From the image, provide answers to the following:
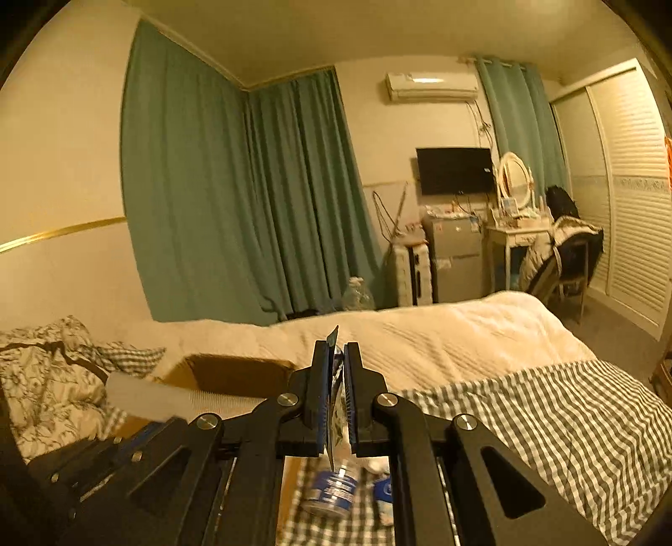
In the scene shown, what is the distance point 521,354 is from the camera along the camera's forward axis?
427mm

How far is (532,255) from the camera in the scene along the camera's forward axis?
1.339m

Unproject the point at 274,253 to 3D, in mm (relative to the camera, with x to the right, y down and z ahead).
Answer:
(-595, -273, 2461)

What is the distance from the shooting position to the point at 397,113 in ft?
6.426

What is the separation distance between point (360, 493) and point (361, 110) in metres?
2.562

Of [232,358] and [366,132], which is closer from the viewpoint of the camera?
[232,358]

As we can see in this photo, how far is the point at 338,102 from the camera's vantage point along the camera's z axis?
78.51 inches

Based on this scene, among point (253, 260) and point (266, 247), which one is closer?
point (253, 260)

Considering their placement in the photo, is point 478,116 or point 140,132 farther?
point 478,116

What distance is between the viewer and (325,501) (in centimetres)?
23.5

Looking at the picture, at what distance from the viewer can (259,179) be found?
7.445ft

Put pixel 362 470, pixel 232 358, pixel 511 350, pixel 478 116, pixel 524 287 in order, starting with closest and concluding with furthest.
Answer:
pixel 362 470 → pixel 232 358 → pixel 511 350 → pixel 524 287 → pixel 478 116

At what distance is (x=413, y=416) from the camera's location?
67 mm

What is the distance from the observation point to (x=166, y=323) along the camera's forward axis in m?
0.846

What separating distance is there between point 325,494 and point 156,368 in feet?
1.989

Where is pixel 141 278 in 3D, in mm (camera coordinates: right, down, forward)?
(-845, -15, 899)

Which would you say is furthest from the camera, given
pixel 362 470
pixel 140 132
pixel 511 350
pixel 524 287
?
pixel 524 287

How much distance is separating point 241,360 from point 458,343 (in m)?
0.418

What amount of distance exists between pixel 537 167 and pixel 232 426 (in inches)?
113.24

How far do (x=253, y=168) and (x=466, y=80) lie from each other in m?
2.217

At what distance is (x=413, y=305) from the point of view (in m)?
2.005

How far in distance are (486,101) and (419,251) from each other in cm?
178.0

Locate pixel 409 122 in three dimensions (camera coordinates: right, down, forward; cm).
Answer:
(66.9, -144.6, 196.0)
